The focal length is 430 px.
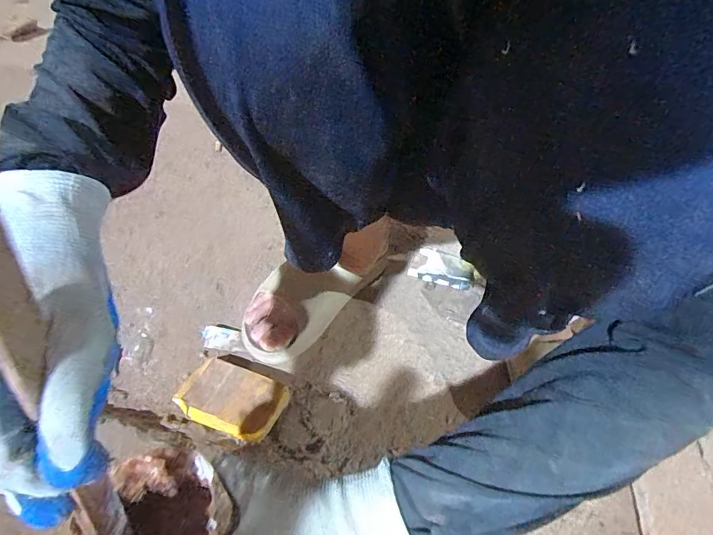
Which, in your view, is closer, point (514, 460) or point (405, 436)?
point (514, 460)

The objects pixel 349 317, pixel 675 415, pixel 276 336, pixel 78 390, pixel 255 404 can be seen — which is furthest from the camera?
pixel 349 317

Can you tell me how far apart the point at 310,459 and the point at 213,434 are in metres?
0.09

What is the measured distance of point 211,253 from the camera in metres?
0.58

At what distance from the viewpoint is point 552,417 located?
0.23 metres

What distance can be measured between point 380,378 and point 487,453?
0.778ft

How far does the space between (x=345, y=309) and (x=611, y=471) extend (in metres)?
0.34

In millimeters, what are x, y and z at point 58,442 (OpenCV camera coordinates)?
(-112, 66, 162)

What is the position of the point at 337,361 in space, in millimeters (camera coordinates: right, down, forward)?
(-21, 105, 475)

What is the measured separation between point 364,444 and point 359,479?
0.17m

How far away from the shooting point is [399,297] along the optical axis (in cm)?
55.4

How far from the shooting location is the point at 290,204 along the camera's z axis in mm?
280

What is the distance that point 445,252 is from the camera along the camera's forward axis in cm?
61.1

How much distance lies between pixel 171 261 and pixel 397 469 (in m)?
0.43

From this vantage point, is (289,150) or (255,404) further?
(255,404)

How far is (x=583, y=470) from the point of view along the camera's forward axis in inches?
8.84

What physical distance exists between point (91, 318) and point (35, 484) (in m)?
0.06

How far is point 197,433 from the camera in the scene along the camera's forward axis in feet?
1.31

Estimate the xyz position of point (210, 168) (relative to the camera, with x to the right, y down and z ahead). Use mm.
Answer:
(-254, -171, 743)

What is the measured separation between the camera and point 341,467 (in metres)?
0.40

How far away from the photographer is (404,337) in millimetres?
508

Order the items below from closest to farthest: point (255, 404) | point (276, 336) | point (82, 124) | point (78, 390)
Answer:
point (78, 390), point (82, 124), point (255, 404), point (276, 336)

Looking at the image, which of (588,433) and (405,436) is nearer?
(588,433)
